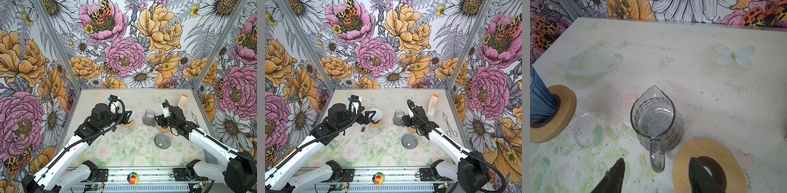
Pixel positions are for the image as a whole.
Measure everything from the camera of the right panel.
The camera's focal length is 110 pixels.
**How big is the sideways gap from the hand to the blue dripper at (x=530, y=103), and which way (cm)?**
Laterally, the blue dripper at (x=530, y=103) lies away from the gripper tips by 16.0 cm left.

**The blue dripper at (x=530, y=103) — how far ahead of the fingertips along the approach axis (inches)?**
The axial distance from the jaws to the blue dripper at (x=530, y=103) is 2.5 in.

